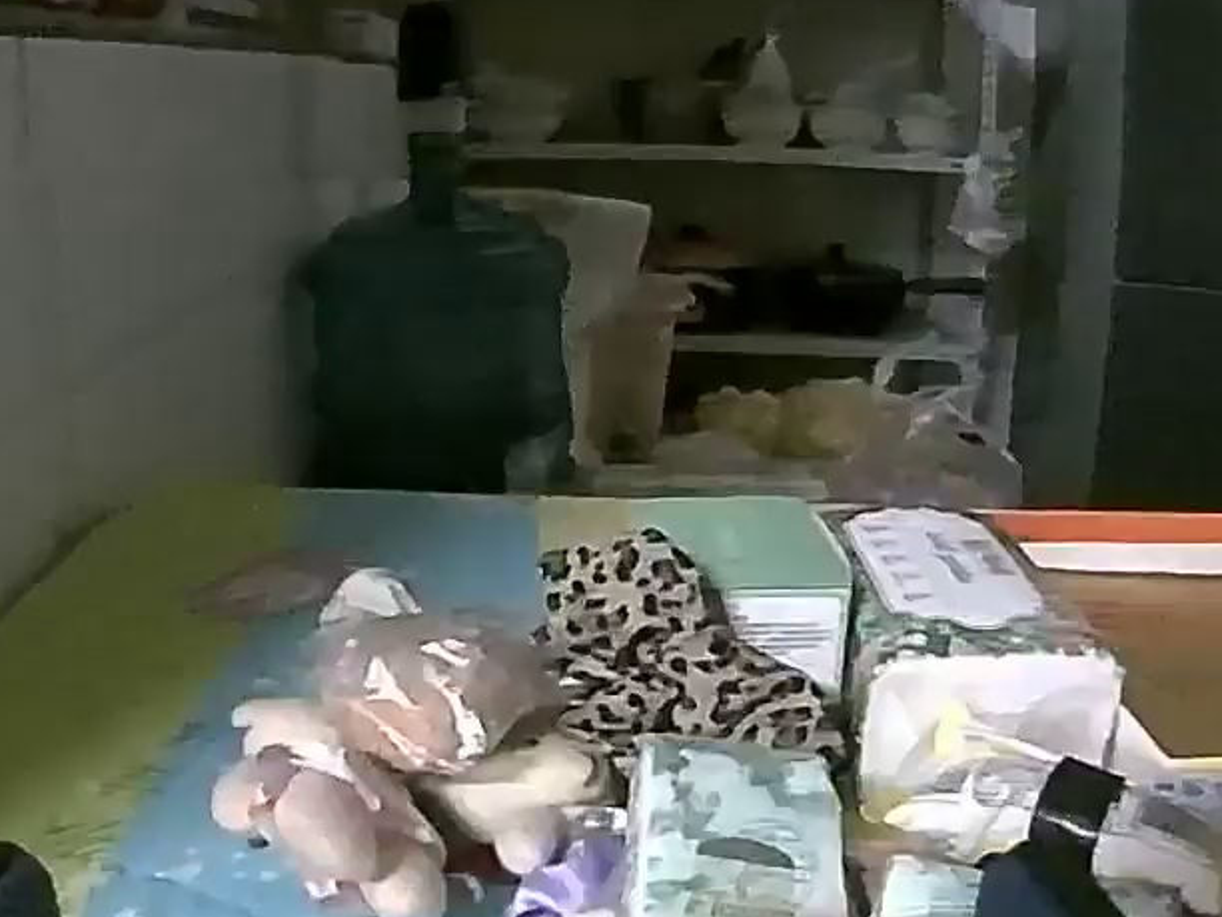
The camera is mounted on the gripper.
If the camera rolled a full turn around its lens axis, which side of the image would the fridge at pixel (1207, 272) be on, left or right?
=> right
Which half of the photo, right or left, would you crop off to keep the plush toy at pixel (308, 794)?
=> right
